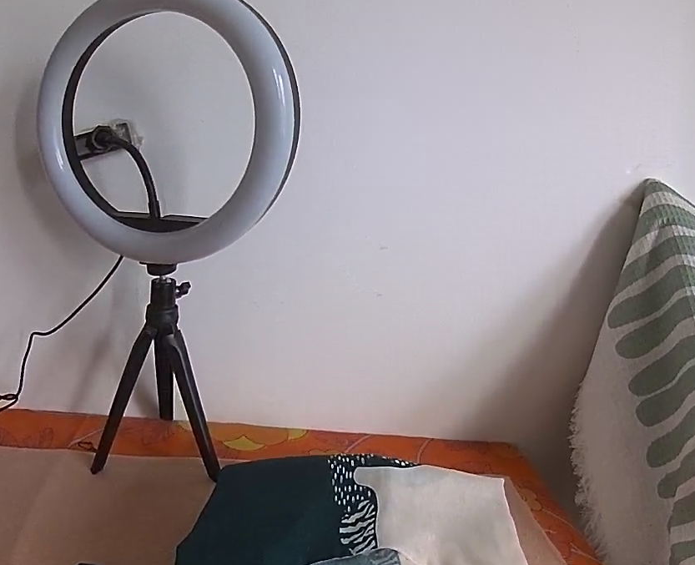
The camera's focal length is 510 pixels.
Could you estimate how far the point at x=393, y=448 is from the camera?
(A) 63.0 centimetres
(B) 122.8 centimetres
A
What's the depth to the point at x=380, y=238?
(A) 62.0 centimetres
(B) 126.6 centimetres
A
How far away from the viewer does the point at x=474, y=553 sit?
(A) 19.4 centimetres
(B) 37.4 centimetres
B
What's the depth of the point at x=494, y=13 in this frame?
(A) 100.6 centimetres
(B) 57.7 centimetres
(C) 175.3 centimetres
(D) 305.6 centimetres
B
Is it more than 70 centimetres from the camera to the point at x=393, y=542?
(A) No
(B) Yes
A
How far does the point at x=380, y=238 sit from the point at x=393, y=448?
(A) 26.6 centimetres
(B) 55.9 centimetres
A
